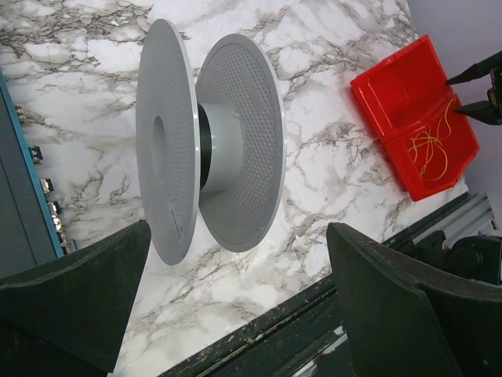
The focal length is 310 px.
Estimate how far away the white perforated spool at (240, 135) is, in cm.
26.0
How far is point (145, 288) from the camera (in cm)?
33.7
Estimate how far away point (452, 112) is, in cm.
58.0
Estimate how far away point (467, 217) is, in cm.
67.1
